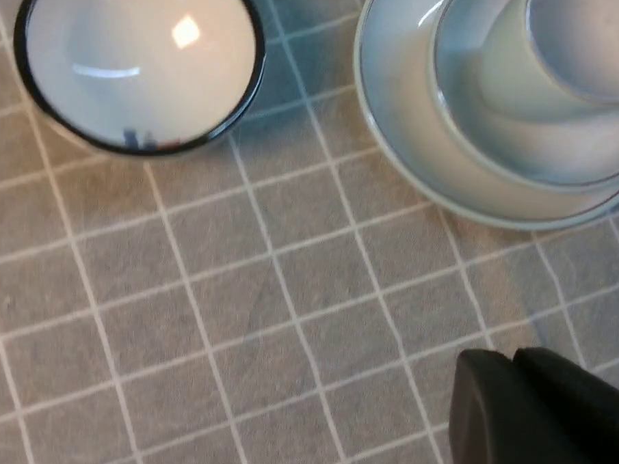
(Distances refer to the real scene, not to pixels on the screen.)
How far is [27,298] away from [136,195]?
0.076 m

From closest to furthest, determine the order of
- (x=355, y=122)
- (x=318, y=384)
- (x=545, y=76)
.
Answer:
(x=545, y=76) < (x=318, y=384) < (x=355, y=122)

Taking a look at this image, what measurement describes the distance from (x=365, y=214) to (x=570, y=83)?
0.118m

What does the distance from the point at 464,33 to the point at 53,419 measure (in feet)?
0.951

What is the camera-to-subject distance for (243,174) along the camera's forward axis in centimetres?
33.5

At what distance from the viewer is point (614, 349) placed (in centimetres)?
35.9

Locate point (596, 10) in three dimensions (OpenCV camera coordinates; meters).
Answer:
(0.130, -0.101, 0.294)

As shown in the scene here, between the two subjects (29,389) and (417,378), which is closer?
(29,389)

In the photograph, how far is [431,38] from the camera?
12.46 inches

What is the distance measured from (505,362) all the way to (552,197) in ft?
0.856

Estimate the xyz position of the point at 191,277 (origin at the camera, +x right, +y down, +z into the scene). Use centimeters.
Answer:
(-6.2, 2.4, 32.1)

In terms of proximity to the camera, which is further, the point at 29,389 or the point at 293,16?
the point at 293,16

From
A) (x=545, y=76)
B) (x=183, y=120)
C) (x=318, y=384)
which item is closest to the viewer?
(x=545, y=76)

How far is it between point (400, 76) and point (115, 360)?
0.216 meters

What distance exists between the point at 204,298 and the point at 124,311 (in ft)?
0.136

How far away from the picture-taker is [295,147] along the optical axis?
0.344 metres

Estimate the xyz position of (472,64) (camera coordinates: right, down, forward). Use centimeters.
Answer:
(8.9, -9.2, 34.9)

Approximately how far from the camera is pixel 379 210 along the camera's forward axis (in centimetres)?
34.6

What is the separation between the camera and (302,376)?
1.058 ft

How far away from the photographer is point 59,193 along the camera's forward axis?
0.315m

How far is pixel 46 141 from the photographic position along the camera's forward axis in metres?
0.319

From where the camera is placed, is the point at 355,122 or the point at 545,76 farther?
the point at 355,122

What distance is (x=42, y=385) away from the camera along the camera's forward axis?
29.8cm
